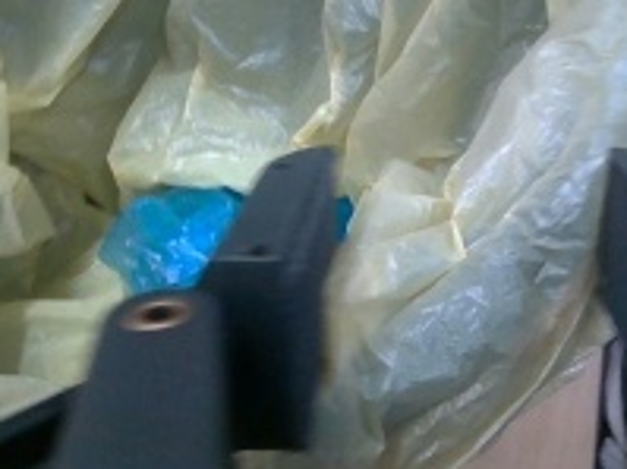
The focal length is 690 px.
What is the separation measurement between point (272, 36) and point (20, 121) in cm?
9.8

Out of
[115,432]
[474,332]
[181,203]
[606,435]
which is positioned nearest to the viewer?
[115,432]

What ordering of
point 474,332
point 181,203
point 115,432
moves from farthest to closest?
point 181,203 > point 474,332 > point 115,432

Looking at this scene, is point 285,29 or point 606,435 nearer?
point 285,29

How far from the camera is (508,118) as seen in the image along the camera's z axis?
4.31 inches

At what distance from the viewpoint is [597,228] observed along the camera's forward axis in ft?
0.31

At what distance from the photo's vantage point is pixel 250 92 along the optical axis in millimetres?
282

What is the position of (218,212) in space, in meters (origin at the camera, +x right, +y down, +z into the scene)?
(-0.032, -0.008, 0.254)

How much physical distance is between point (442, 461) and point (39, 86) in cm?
22.4

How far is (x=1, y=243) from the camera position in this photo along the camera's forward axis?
239mm

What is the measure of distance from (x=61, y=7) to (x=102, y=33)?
0.052 feet

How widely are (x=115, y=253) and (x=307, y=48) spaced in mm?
105

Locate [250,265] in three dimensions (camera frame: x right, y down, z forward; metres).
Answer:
(-0.007, 0.004, 0.083)

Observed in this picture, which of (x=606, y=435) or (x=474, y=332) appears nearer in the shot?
(x=474, y=332)

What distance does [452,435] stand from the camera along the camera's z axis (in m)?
0.10

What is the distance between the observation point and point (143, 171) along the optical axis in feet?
0.91

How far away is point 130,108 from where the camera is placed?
28.9 cm

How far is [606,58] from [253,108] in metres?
0.19

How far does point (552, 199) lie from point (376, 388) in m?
0.04

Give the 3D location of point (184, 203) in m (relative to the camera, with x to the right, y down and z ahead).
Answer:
(-0.045, -0.012, 0.260)

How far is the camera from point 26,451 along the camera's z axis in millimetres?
76

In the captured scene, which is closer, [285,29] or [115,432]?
[115,432]

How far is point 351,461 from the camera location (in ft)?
0.31
